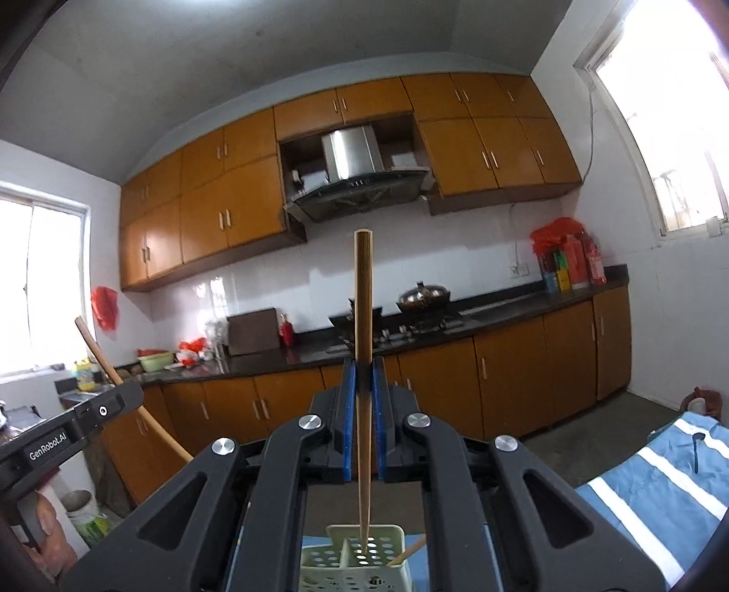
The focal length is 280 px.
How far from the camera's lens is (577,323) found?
1.185 m

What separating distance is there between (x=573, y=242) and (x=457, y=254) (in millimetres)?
799

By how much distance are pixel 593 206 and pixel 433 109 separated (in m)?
1.247

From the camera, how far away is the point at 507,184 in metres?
1.423

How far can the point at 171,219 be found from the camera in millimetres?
1594

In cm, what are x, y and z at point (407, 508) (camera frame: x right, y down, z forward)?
(19.8, 97.2, 100.6)

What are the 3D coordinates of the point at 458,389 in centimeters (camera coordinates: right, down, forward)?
(45.1, 44.6, 124.4)

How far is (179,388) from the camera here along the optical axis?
4.494 ft

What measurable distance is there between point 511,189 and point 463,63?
1092 millimetres

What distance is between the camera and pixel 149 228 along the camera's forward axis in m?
1.616

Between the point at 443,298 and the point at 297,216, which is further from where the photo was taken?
the point at 297,216

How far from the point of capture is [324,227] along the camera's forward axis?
1874 millimetres

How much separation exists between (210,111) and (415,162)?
165.5cm

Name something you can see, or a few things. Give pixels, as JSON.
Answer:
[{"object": "pale perforated holder", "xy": [387, 544]}]

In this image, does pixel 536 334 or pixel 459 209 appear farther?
pixel 459 209

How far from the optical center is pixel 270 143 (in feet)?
5.030

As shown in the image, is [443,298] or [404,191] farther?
[404,191]

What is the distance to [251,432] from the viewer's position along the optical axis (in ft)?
4.355
